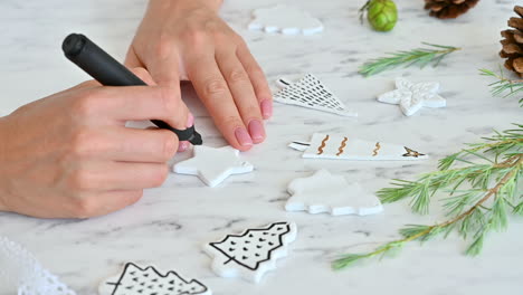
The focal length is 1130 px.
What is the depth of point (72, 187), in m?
0.776
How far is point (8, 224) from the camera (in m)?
0.791
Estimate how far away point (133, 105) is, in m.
0.777
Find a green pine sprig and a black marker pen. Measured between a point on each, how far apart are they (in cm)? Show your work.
Green pine sprig: at (408, 58), depth ≈ 96.2 cm
Black marker pen: at (113, 75), depth ≈ 77.3 cm
Gap in the image plane ≈ 22.7 cm
Depth gap = 96.2 − 77.3 = 18.9 cm
Total distance = √(gap in the image plane² + depth gap²) = √(22.7² + 18.9²) = 29.5 cm
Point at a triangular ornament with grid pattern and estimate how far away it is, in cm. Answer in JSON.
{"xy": [311, 96], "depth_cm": 91.4}
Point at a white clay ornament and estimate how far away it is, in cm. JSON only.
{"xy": [354, 149], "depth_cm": 84.6}
